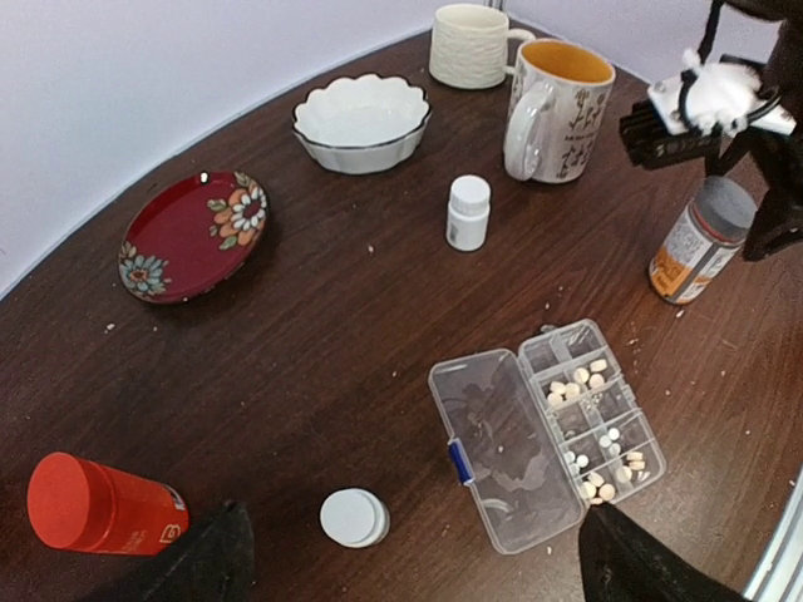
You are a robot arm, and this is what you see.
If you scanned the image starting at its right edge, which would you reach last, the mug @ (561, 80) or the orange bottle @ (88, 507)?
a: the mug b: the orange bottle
b
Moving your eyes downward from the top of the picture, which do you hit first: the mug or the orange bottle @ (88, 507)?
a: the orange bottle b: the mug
b
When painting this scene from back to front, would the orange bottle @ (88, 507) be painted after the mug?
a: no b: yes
b
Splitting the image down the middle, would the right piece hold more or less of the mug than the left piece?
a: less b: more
b
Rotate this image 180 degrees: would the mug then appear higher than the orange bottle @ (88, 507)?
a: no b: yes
a
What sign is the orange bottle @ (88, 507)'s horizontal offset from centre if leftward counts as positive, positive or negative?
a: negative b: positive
b
